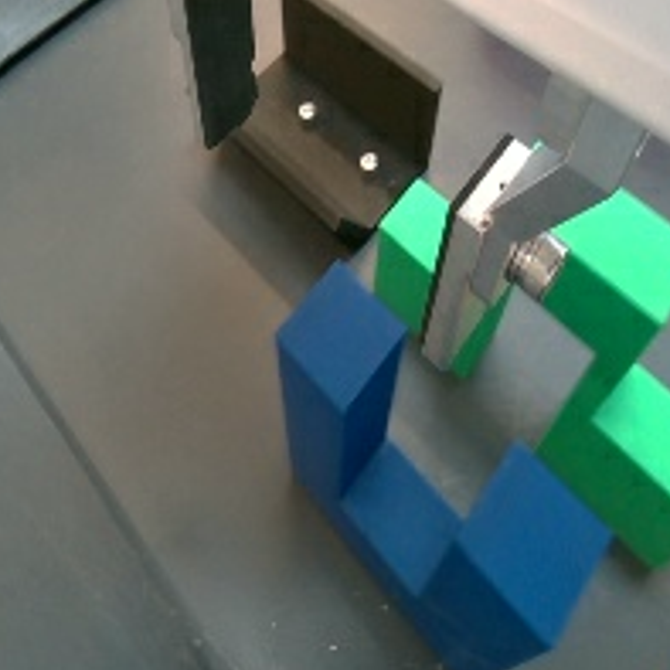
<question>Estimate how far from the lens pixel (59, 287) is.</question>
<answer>0.295 metres</answer>
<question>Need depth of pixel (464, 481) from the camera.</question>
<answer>0.256 metres</answer>
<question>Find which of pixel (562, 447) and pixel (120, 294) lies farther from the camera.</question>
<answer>Pixel (120, 294)</answer>
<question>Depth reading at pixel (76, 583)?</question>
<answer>0.205 metres</answer>
